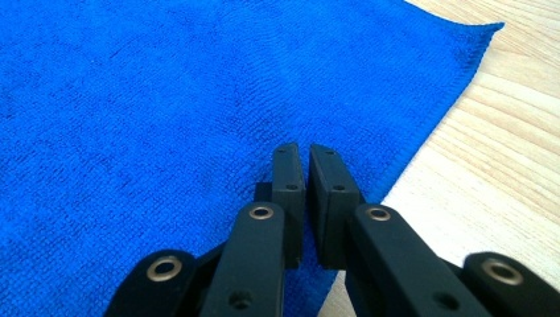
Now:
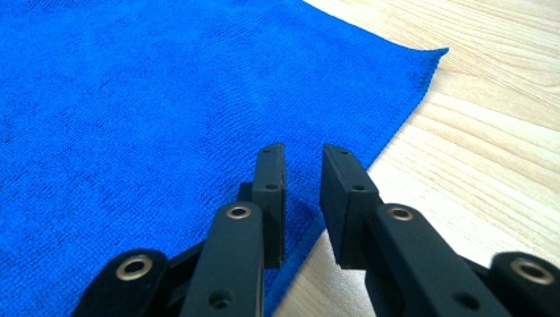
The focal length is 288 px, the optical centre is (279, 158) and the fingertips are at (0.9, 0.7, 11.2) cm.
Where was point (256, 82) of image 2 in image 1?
[286, 55]
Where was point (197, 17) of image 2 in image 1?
out of view
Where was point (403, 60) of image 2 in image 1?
[447, 36]
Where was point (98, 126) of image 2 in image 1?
[110, 101]
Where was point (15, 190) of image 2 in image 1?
[21, 173]
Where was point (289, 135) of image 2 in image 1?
[325, 117]
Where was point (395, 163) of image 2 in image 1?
[443, 150]
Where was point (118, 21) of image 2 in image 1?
out of view
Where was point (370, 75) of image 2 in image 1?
[411, 53]
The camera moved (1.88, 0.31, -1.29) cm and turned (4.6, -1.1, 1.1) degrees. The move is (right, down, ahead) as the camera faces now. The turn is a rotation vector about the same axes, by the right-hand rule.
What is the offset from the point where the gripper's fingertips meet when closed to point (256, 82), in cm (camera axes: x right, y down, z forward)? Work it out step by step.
Same point in image 1: (286, 55)
Lens distortion: small
With the camera's turn undone = (286, 55) rotated by (-4.6, 1.1, -1.1) degrees = (290, 80)
Disparity in x = 290 − 256 = 34 px
Pixels from centre = 290 − 279 = 11 px
Depth = (focal length × move right − pixels from centre × move ahead) / disparity = (288 × 1.88 − 11 × (-1.29)) / 34 = (541.44 − (-14.19)) / 34 = 555.63 / 34 = 16.3 cm
Right of the camera = (x − centre x) × depth / focal length = (256 − 279) × 16.3 / 288 = -1.3 cm
Down from the camera = (y − centre y) × depth / focal length = (82 − 158) × 16.3 / 288 = -4.3 cm
Offset = (right, down, depth) − fingertips = (-1.3, -4.3, 16.3) − (0.9, 0.7, 11.2) = (-2.2, -5.0, 5.1) cm
Would closing now pinch that exact spot? no
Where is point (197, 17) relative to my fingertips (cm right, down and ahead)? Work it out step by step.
Same point in image 1: out of view, so can't triangulate
Depth ≈ 19.4 cm
Right of the camera = (x − centre x) × depth / focal length = (197 − 279) × 19.4 / 288 = -5.5 cm
Down from the camera = (y − centre y) × depth / focal length = (17 − 158) × 19.4 / 288 = -9.5 cm
Offset = (right, down, depth) − fingertips = (-5.5, -9.5, 19.4) − (0.9, 0.7, 11.2) = (-6.4, -10.2, 8.2) cm
Would closing now pinch that exact spot? no
